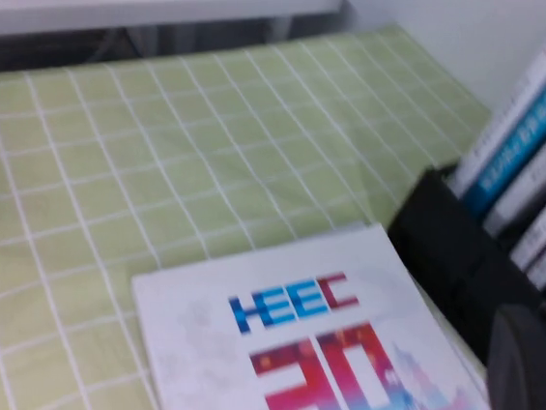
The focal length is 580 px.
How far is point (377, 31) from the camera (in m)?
0.786
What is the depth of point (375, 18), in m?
0.851
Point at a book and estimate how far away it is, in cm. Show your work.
Position in the image: (314, 323)
Endpoints: (153, 374), (432, 316)
Size in pixels = √((432 − 153)² + (374 − 316)²) = 285 px
Actual size ≈ 21.5 cm
Depth = focal length × actual size / size in pixels = 580 × 21.5 / 285 = 43.8 cm
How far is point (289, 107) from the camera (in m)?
0.633
